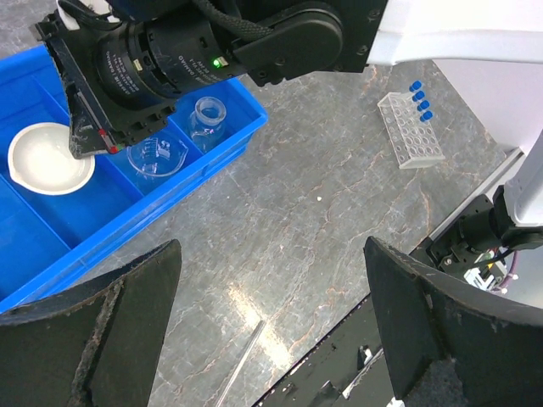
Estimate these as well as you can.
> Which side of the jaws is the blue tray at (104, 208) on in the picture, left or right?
Left.
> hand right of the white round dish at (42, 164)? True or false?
True.
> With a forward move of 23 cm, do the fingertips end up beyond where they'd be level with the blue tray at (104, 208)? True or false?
True.
